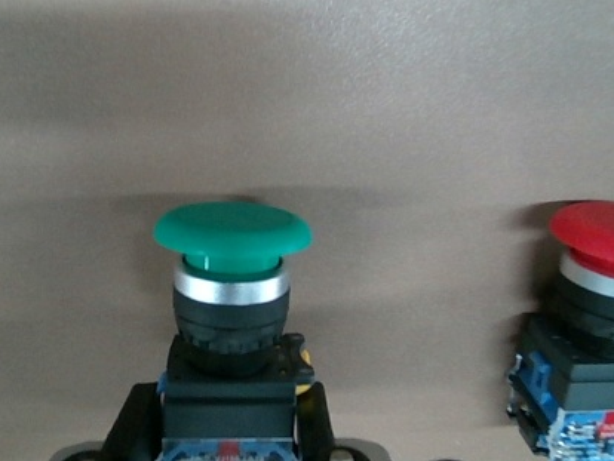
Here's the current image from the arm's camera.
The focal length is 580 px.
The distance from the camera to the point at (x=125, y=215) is 6 in.
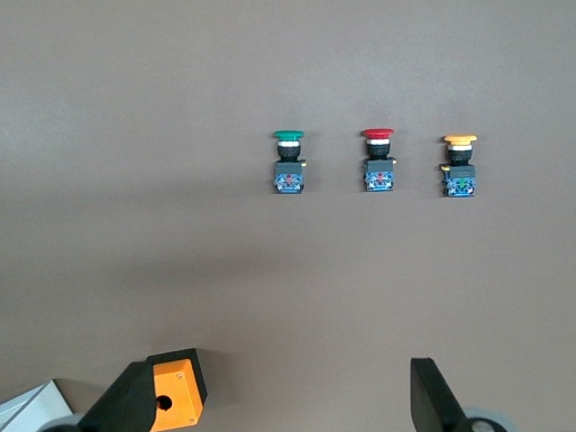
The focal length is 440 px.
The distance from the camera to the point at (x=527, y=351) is 24 in.
